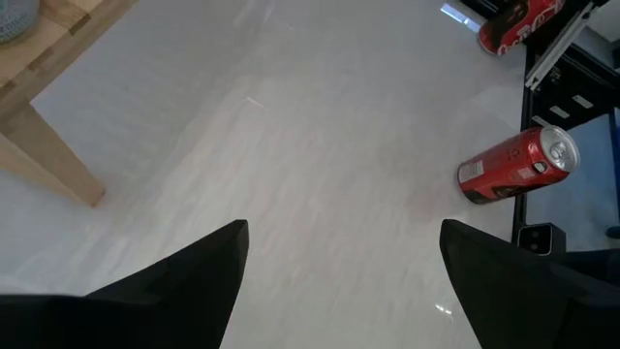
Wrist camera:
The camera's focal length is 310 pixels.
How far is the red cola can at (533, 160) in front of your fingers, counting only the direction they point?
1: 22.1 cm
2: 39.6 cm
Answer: 1
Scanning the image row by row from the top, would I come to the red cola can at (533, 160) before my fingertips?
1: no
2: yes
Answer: 2
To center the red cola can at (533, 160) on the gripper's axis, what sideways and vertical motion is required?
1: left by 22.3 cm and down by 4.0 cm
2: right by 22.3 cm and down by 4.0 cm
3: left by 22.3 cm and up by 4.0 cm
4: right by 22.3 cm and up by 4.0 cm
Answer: 2
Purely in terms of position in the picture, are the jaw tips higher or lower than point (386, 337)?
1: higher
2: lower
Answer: 1
